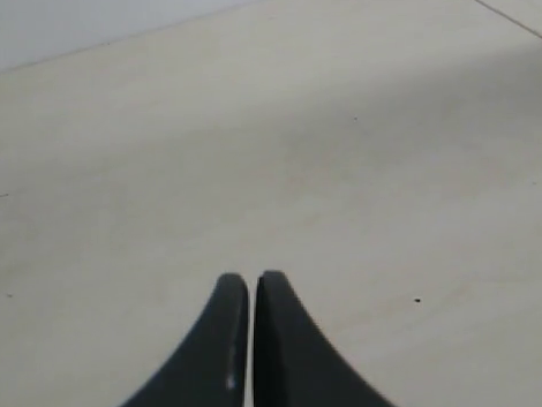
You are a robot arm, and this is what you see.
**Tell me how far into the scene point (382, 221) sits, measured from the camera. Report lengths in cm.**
35.9 cm

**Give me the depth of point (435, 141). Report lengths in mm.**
408 mm

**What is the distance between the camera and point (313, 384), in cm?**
7.9 cm

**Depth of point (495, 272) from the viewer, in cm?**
31.7 cm

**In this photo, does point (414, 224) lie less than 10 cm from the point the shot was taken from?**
no

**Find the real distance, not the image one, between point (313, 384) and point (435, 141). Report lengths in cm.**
35.5 cm

